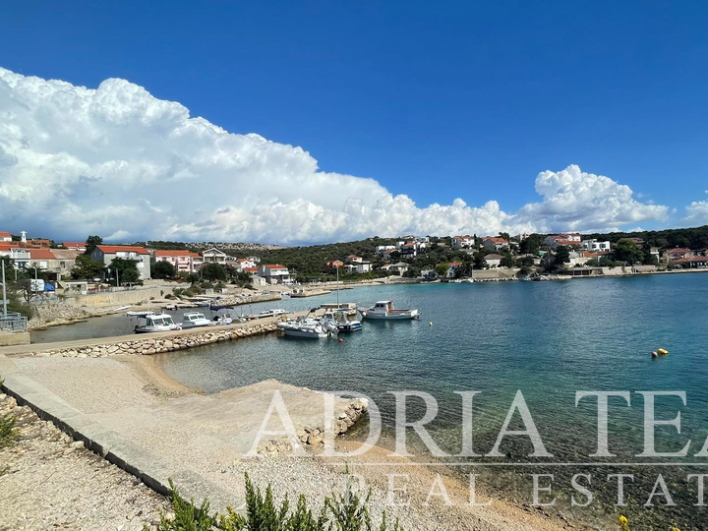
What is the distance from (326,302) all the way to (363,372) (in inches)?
1680

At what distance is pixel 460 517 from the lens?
21.8 feet

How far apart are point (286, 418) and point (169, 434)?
9.08 ft

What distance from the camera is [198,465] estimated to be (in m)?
7.68

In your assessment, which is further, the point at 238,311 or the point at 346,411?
the point at 238,311

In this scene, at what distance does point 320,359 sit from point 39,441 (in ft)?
50.5

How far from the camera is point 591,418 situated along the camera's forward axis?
452 inches

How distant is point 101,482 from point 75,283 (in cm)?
6581

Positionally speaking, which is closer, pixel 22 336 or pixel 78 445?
pixel 78 445

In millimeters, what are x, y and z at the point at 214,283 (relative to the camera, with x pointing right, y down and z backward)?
(-25116, 3464, -78728)

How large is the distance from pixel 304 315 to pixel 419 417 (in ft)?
90.7

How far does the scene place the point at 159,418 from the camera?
36.0 ft

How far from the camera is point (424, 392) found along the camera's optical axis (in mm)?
15094

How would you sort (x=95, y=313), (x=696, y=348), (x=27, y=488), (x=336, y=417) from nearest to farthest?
1. (x=27, y=488)
2. (x=336, y=417)
3. (x=696, y=348)
4. (x=95, y=313)

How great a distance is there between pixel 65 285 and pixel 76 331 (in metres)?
32.1

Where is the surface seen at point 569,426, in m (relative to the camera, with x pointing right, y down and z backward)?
(6.05, 4.51, -11.01)

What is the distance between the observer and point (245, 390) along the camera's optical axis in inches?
575

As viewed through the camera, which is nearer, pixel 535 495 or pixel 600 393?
pixel 535 495

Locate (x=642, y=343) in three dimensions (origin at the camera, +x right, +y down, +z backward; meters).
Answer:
(16.35, 4.46, -21.89)

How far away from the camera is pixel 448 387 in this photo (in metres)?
15.5

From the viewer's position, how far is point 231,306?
57.2m

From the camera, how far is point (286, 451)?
358 inches

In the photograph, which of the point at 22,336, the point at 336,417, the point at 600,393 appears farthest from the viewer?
the point at 22,336
